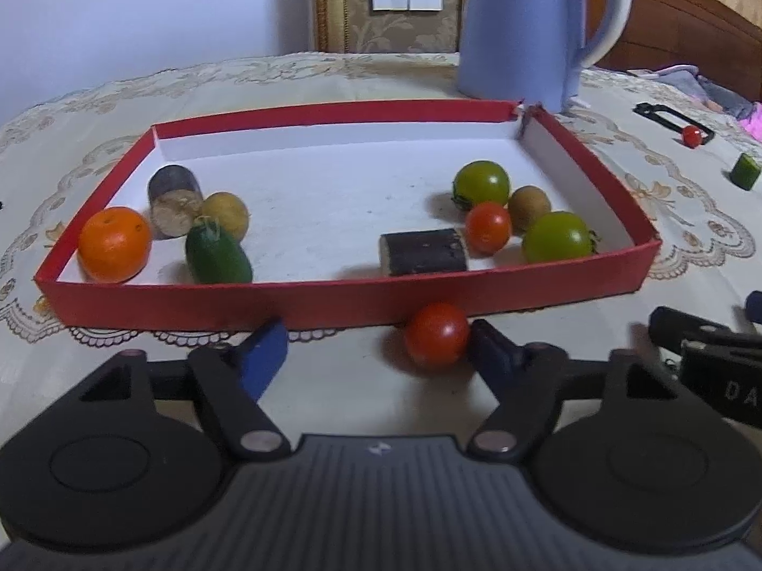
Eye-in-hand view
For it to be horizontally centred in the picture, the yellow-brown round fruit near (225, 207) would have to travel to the right.
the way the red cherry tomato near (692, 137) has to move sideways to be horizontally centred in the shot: left.
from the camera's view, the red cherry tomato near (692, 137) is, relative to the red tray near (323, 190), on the right.
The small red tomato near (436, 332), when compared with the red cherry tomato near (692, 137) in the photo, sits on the left.
